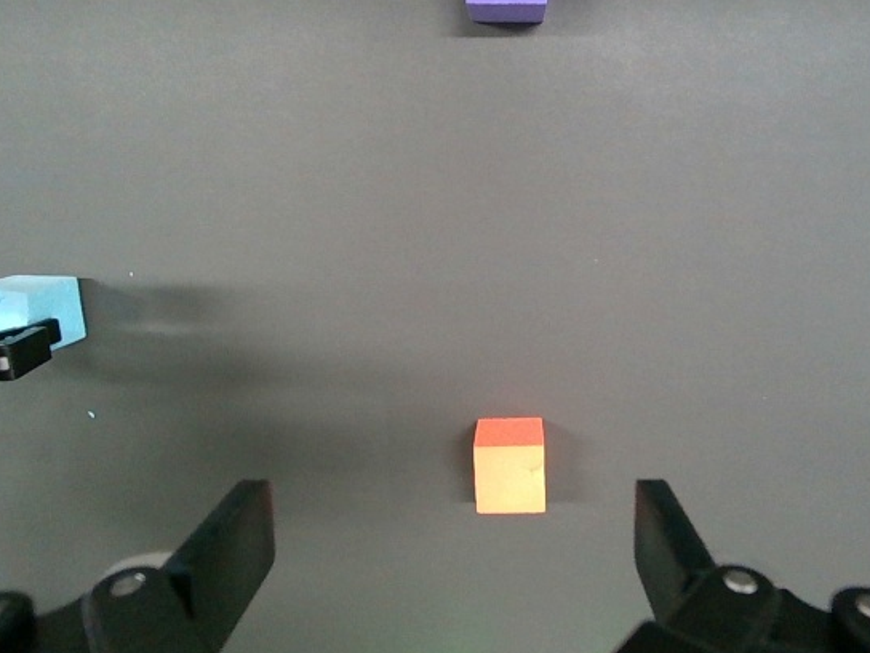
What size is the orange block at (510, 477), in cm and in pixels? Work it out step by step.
Real size ≈ 8.1 cm
Endpoints: (510, 418), (510, 512)
Size in pixels = 512 − 418 = 94 px
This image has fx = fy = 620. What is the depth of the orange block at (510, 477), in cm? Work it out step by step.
Distance from the camera = focal length × real size ÷ size in pixels = 620 × 8.1 ÷ 94 = 53.4 cm
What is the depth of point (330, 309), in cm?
56.9
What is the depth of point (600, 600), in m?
0.61
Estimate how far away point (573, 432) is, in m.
0.58
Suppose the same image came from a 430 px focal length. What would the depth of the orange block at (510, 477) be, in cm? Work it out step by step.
Distance from the camera = focal length × real size ÷ size in pixels = 430 × 8.1 ÷ 94 = 37.1 cm
